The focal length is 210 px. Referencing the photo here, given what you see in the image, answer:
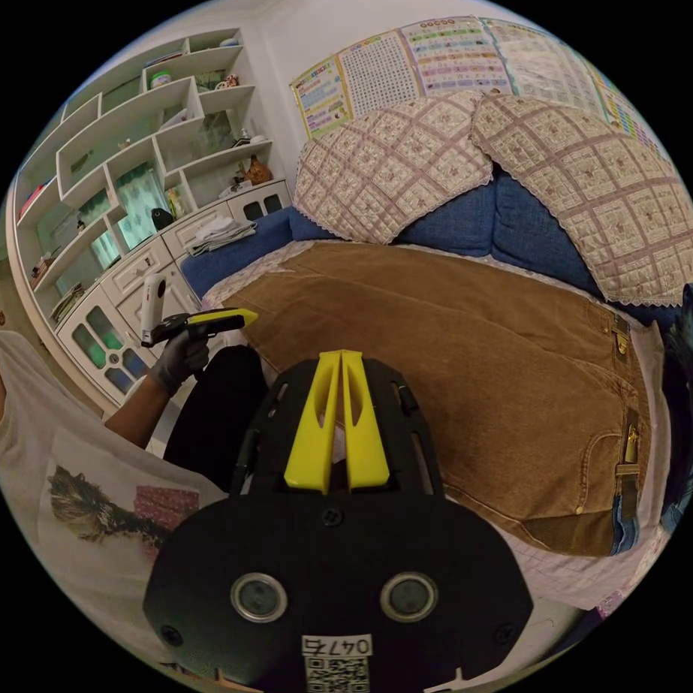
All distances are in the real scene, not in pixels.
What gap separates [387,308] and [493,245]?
530 mm

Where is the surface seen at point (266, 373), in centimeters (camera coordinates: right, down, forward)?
(-19.5, 6.4, 49.4)

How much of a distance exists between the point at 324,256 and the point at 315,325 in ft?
1.645

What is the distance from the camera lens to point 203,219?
1.184 m

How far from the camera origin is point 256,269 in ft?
3.480

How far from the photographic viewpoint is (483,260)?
61.6cm

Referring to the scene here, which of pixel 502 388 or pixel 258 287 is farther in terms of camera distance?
pixel 258 287

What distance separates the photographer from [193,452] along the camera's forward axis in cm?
35.2

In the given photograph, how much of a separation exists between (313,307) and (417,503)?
0.554 m

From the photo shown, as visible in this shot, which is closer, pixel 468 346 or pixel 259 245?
pixel 468 346

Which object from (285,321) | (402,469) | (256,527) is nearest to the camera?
(256,527)

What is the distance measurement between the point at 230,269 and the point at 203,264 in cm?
16.2

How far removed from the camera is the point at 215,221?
3.419 ft

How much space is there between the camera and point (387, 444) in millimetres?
69

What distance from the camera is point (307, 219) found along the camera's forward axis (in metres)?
1.055

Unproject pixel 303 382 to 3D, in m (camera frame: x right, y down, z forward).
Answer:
(-0.019, 0.016, 0.094)

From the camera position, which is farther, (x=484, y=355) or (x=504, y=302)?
(x=504, y=302)

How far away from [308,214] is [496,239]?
3.010ft

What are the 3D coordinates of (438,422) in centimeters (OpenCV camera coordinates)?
(12.7, 10.3, 26.3)

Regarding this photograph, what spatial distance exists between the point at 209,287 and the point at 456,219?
4.249ft

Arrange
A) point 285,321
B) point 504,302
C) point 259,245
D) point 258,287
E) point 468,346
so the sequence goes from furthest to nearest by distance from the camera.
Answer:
point 259,245 > point 258,287 > point 285,321 > point 504,302 > point 468,346

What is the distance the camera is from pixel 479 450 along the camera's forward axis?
219 mm

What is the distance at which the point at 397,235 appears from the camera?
75.7 centimetres
